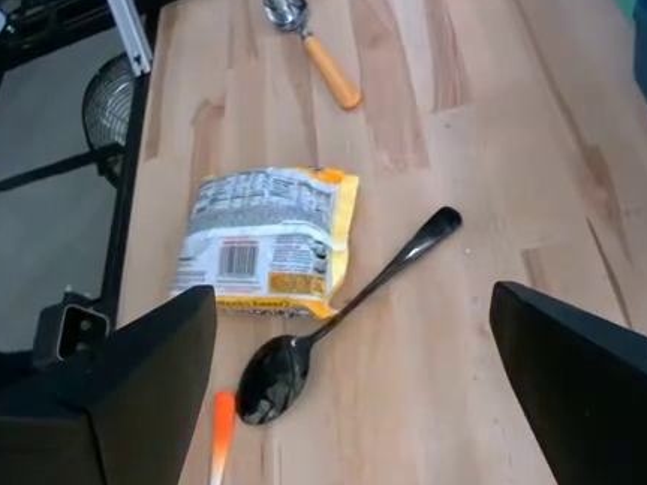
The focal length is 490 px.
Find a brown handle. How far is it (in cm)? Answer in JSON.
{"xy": [345, 90], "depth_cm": 42.1}
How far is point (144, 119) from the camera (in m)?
0.513
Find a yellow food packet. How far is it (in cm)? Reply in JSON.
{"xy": [271, 214], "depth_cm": 34.3}
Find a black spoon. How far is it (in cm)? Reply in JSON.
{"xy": [279, 365], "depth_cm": 32.3}
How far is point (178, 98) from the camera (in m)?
0.508
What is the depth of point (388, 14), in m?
0.455
